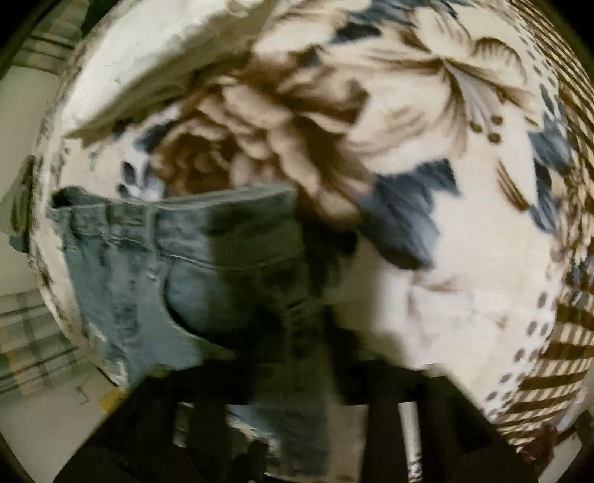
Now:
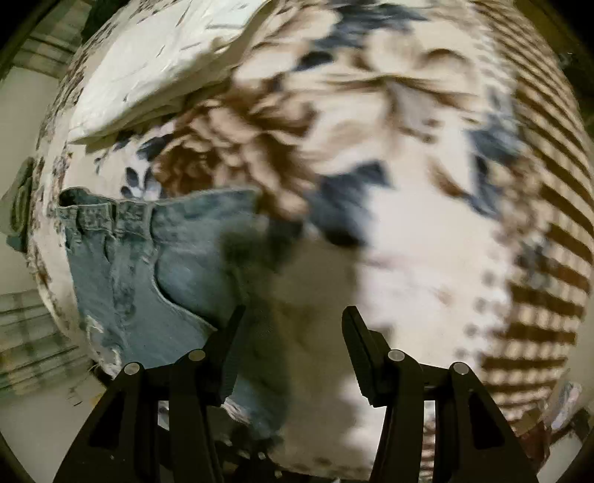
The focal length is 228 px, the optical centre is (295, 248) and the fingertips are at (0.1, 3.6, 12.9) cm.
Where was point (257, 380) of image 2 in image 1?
[292, 413]
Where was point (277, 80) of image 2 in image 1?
[310, 52]
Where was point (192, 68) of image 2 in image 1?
[202, 36]
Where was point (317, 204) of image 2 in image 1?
[371, 210]
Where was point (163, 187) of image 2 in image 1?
[166, 185]
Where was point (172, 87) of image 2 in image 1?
[175, 61]
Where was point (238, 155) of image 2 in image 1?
[264, 144]
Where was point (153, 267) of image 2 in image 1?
[161, 284]
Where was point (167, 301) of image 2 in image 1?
[177, 325]
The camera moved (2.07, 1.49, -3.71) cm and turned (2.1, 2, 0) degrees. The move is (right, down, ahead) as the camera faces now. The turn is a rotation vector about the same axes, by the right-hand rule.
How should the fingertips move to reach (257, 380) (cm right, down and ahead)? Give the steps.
In image 1: (292, 413)
Lens distortion: too large to triangulate
Depth ≈ 18.0 cm
Right of the camera ≈ -3.4 cm
Down from the camera ≈ 11.9 cm
Offset = (right, down, depth) − fingertips = (-3.4, 11.9, 18.0) − (0.1, 3.6, 12.9) = (-3.5, 8.3, 5.1) cm
Between the fingers? no
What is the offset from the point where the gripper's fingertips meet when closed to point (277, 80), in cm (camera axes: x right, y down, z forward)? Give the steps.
In image 1: (310, 52)
Lens distortion: too large to triangulate
Depth ≈ 14.9 cm
Right of the camera ≈ -1.5 cm
Down from the camera ≈ -13.7 cm
Offset = (right, down, depth) − fingertips = (-1.5, -13.7, 14.9) − (0.1, 3.6, 12.9) = (-1.6, -17.3, 2.0) cm
Between the fingers? no
